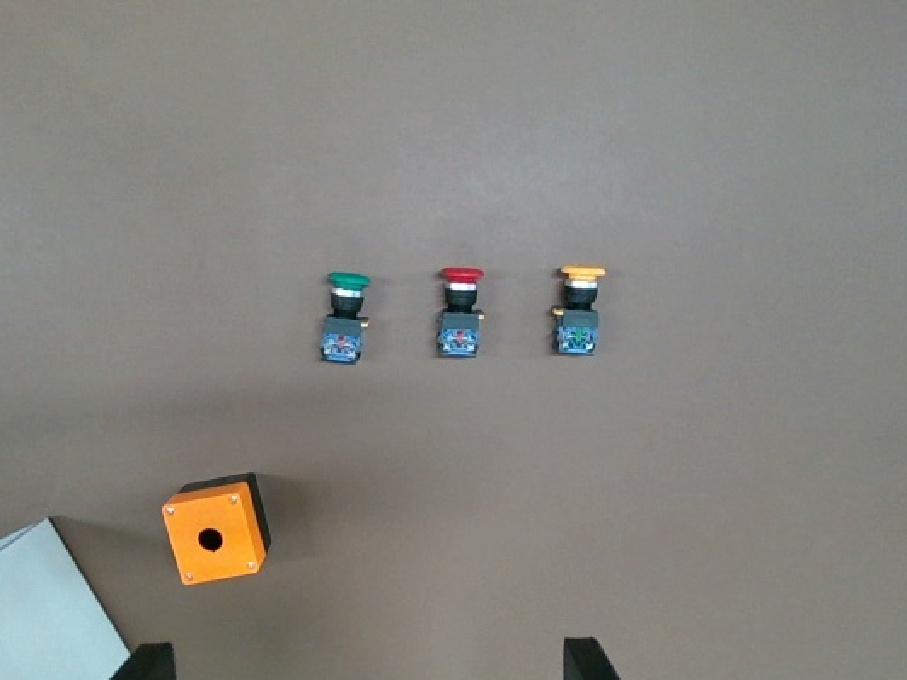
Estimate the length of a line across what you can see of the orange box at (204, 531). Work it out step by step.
Real size ≈ 8.6 cm
Opposite edges: (169, 539), (264, 520)
Size in the image = √((264 − 169)² + (539 − 520)²) = 97 px
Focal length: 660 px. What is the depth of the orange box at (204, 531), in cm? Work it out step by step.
Depth = focal length × real size / size in the image = 660 × 8.6 / 97 = 58.5 cm
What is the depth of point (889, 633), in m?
0.683
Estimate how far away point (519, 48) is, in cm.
55.8
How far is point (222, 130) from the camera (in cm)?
57.2
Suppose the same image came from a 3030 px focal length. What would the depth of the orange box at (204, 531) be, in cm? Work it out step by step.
Depth = focal length × real size / size in the image = 3030 × 8.6 / 97 = 268.6 cm
